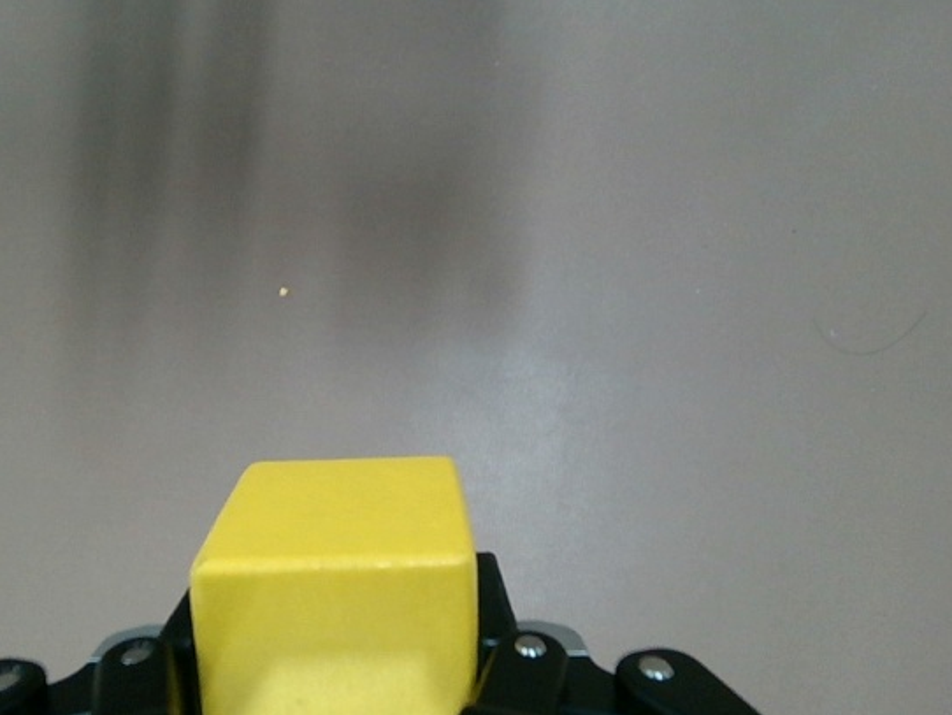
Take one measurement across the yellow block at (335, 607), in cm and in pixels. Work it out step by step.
Physical span ≈ 5.0 cm
Edge pixels: (192, 607), (475, 607)
Apparent span = 475 − 192 = 283 px
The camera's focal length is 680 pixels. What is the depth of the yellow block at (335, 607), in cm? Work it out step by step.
Depth = focal length × physical span ÷ apparent span = 680 × 5.0 ÷ 283 = 12.0 cm
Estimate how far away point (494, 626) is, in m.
0.12
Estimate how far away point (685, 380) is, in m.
0.36
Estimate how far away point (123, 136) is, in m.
0.38
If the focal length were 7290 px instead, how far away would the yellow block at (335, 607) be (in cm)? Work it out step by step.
Depth = focal length × physical span ÷ apparent span = 7290 × 5.0 ÷ 283 = 128.8 cm
